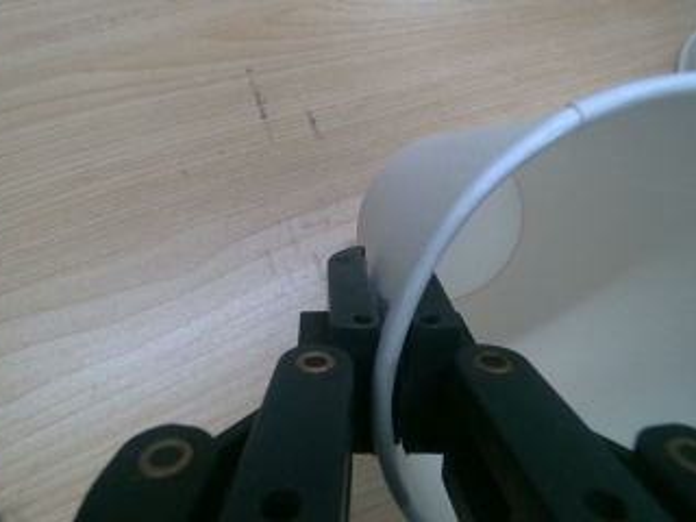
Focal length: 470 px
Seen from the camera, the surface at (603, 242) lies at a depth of 15.9 centimeters.
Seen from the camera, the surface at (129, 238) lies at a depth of 20.0 centimeters.
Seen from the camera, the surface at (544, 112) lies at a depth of 23.7 centimeters.
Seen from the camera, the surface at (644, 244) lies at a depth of 14.3 centimeters.
